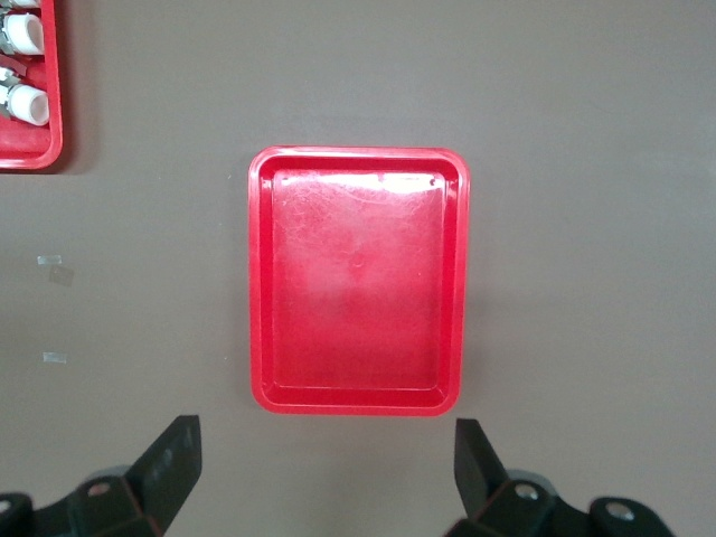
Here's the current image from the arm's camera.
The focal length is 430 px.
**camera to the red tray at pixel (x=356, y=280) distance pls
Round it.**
The red tray at pixel (x=356, y=280) sits about 22 in away.

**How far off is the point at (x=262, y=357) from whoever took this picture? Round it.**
I'd estimate 22 in.

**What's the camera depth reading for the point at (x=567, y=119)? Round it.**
Roughly 21 in.

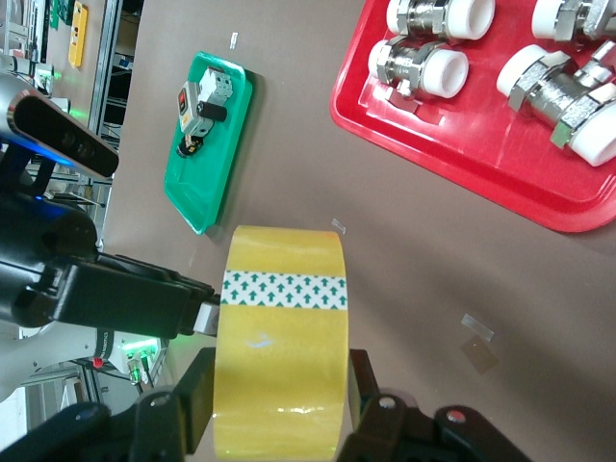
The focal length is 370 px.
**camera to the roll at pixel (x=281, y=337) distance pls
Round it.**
The roll at pixel (x=281, y=337) sits about 5 in away.

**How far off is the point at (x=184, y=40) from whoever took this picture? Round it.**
I'd estimate 37 in.

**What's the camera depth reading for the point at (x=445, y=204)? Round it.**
Roughly 15 in.

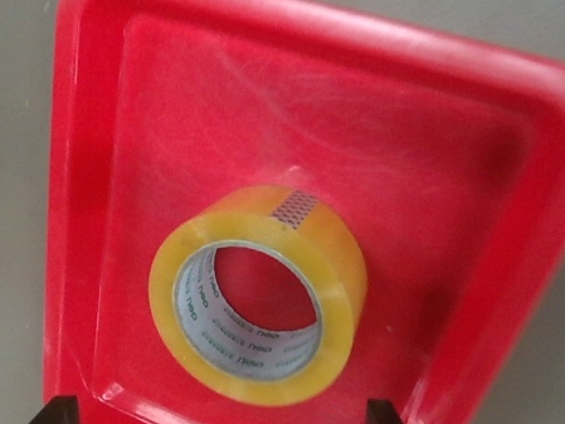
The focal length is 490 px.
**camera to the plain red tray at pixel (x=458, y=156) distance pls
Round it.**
The plain red tray at pixel (x=458, y=156) sits about 9 in away.

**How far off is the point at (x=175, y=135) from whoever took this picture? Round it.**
I'd estimate 11 in.

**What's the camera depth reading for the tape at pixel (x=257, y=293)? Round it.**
Roughly 12 in.

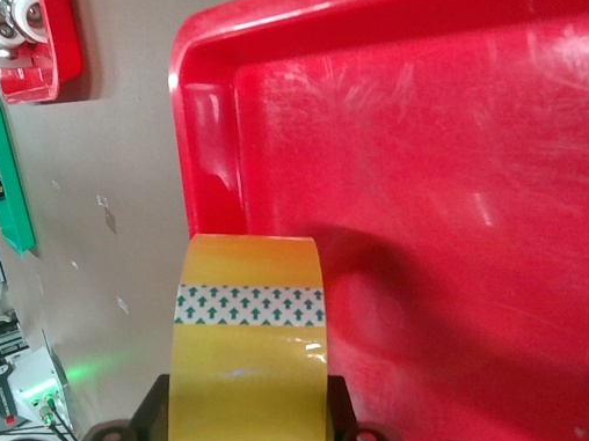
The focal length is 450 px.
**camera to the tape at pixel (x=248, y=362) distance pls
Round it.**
The tape at pixel (x=248, y=362) sits about 5 in away.

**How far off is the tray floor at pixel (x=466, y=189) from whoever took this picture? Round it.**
I'd estimate 6 in.

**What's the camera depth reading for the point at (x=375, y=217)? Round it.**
Roughly 8 in.

